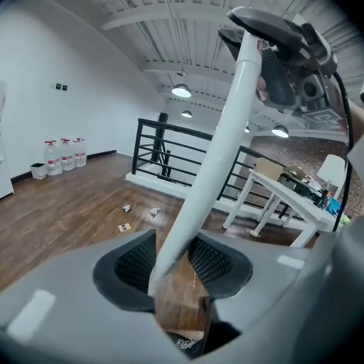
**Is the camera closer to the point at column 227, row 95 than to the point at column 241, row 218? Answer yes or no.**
no

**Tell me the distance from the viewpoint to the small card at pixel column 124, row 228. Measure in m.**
0.85 metres

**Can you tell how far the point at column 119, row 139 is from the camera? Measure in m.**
2.80 metres

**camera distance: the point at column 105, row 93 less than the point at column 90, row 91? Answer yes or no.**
no

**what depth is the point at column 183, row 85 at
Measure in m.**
2.07 metres

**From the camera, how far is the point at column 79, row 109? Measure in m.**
1.19 metres

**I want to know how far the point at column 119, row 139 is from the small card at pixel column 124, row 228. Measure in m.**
2.95 metres

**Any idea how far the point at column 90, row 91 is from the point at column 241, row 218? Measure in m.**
3.53 metres

